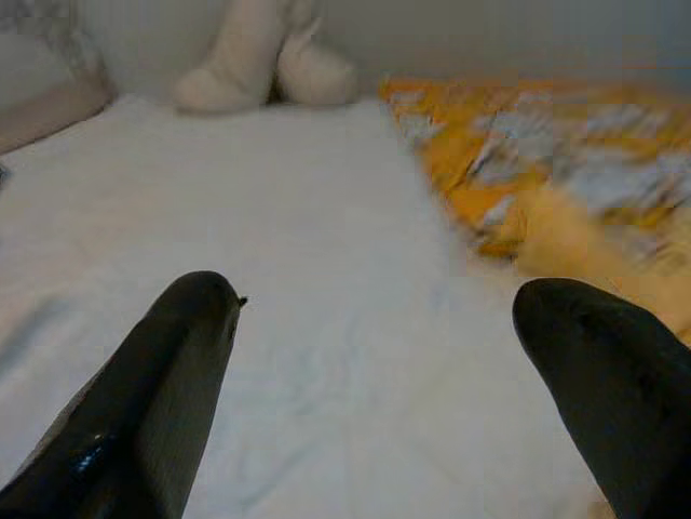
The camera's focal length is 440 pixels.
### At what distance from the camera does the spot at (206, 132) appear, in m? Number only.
0.953

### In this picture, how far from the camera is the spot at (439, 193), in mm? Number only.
642

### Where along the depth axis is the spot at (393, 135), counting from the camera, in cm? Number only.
89.2

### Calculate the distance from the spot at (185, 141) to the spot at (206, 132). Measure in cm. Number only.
6.3

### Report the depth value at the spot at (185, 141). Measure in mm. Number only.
907

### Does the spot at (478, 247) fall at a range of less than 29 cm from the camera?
no

